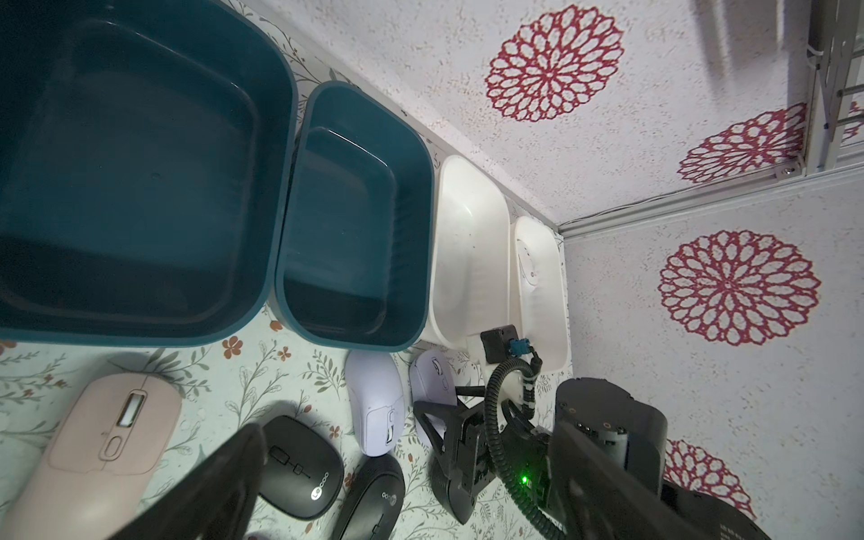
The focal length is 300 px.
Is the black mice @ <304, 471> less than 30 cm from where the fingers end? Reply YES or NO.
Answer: YES
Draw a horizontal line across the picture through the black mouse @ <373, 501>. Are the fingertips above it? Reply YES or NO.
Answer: YES
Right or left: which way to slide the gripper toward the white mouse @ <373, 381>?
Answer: Left
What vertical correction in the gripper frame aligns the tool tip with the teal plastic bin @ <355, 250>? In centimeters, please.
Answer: Down: 5.8 cm
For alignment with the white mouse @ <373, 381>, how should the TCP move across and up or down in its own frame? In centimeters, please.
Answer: Left: 3.9 cm, then down: 15.2 cm
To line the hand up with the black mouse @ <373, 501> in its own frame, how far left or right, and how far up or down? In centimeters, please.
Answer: Left: 3.6 cm, then down: 23.7 cm
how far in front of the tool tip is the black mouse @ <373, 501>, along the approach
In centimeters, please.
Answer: 10.4 cm
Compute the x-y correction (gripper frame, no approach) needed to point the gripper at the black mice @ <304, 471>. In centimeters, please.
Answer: Left: 9.0 cm, then down: 17.2 cm
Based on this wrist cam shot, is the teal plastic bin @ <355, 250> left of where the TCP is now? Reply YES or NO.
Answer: YES
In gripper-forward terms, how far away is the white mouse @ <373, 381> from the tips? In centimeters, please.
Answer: 16.8 cm
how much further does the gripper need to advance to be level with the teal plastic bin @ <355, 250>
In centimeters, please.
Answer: 26.9 cm
